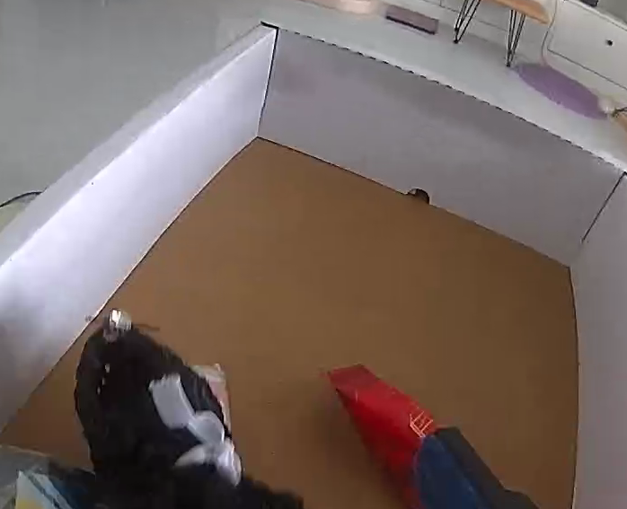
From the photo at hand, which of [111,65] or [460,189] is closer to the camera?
[460,189]

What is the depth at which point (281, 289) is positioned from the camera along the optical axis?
1.107 ft

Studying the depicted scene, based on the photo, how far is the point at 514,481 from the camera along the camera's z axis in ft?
0.913

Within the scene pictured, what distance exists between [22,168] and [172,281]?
1.216 metres

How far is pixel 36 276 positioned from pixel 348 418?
17.1 cm

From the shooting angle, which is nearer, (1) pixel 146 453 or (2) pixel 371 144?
(1) pixel 146 453

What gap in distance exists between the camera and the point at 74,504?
6.51 inches

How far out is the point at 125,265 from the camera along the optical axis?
1.009 feet

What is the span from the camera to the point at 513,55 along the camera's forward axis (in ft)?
8.407

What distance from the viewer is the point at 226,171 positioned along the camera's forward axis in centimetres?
41.0

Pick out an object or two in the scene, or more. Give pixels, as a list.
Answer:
- black lace pouch (179, 487)

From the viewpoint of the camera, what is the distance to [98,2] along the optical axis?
2.147 meters

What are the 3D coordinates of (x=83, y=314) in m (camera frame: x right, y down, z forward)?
(-0.120, 0.032, 0.273)

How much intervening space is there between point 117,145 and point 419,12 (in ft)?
9.074

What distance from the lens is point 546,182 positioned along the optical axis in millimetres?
401

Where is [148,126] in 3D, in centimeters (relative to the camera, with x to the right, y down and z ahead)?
(-8.7, -7.0, 28.4)

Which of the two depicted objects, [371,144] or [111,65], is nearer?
[371,144]

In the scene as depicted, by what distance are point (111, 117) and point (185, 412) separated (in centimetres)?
156.3
